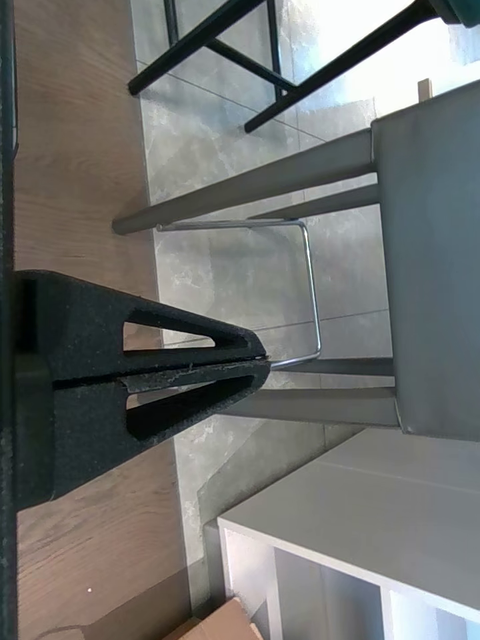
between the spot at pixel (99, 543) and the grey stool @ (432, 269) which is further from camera The spot at pixel (99, 543)
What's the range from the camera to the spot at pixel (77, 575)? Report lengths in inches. ~31.5 inches
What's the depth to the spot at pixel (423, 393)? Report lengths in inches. ~20.8 inches
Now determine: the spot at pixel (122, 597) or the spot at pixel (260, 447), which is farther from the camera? The spot at pixel (260, 447)
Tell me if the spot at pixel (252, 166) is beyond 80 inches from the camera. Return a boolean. False
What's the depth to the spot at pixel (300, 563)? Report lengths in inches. ~43.3 inches
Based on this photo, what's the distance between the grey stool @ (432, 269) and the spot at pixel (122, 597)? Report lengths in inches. ~33.9 inches
